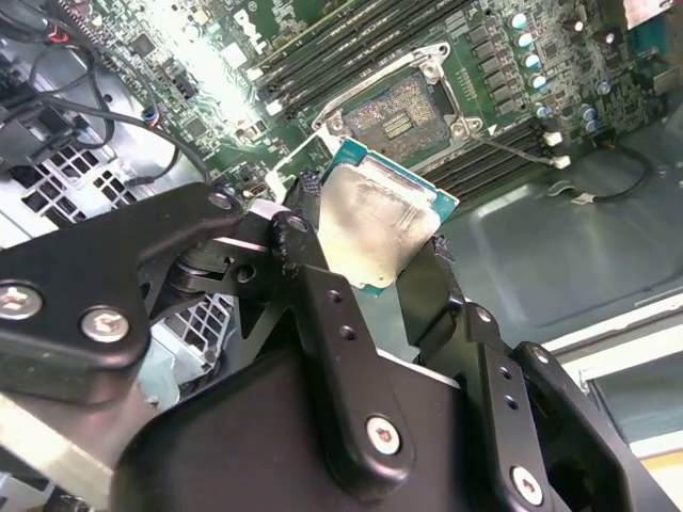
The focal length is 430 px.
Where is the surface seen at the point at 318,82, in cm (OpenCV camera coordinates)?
(-1.4, -11.3, 27.7)

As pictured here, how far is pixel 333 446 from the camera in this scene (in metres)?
0.061

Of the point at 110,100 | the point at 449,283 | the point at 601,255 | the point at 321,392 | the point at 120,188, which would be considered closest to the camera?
the point at 321,392

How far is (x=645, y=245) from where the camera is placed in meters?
0.229

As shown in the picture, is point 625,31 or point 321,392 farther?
point 625,31

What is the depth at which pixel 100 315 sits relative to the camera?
0.062 metres

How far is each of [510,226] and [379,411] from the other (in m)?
0.269

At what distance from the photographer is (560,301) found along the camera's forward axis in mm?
234

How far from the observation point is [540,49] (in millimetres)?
264

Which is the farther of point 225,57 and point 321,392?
point 225,57

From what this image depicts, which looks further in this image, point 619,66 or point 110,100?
point 110,100

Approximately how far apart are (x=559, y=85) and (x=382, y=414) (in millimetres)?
287

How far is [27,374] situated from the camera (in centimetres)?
5.4

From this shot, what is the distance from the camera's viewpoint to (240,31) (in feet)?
0.860

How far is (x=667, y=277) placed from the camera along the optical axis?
0.207 metres

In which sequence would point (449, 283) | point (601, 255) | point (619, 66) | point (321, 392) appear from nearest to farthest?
point (321, 392)
point (449, 283)
point (601, 255)
point (619, 66)

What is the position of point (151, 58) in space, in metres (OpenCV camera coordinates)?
(-0.122, -0.127, 0.272)

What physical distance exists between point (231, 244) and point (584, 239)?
0.772 ft

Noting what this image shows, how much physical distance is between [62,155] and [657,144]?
0.399 meters

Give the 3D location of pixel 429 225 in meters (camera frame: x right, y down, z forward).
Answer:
(0.031, -0.010, 0.145)

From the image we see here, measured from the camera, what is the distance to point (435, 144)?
300 mm

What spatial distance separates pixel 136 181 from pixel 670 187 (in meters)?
0.362

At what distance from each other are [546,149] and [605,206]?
0.182 ft
